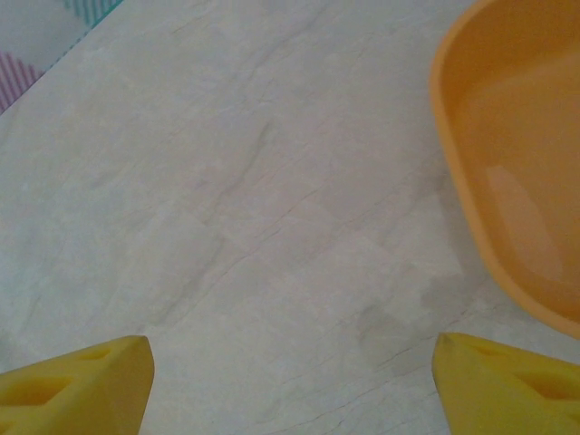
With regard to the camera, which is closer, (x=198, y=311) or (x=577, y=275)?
(x=577, y=275)

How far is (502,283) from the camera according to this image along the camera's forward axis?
0.141 meters

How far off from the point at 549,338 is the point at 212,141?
26.1 centimetres

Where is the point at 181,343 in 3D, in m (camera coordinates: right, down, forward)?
(-0.079, 0.095, 0.271)

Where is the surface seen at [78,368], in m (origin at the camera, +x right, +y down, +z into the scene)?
(-0.042, 0.031, 0.072)

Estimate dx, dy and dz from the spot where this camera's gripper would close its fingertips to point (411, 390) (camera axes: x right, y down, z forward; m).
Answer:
(0.071, 0.064, 0.111)

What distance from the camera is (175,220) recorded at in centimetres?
29.6

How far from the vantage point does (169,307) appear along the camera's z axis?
281mm

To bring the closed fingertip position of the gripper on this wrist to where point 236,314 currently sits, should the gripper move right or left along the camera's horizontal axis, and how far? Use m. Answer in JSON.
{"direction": "left", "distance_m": 0.037}

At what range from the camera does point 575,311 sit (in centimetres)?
18.0

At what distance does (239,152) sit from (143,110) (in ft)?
0.404

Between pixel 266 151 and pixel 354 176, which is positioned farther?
pixel 266 151

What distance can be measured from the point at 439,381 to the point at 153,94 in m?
0.336

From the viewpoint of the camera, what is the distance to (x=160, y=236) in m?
0.299

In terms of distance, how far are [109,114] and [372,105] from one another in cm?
26.2

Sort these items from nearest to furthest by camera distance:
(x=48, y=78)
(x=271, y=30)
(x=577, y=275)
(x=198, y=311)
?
(x=577, y=275), (x=198, y=311), (x=271, y=30), (x=48, y=78)

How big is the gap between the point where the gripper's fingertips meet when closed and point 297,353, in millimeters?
151

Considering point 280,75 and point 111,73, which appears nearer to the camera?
point 280,75

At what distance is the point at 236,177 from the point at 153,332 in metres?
0.140

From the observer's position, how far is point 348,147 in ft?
0.815

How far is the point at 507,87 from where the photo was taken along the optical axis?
214 millimetres

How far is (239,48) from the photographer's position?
0.306 metres

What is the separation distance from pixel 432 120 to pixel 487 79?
0.038m

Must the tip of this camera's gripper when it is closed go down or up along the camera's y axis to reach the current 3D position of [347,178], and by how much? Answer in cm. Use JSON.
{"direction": "up", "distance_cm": 6.2}

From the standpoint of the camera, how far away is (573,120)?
0.650 feet

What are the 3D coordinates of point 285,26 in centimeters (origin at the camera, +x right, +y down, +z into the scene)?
(-0.1, -15.8, 29.1)

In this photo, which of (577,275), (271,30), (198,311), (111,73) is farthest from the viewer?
(111,73)
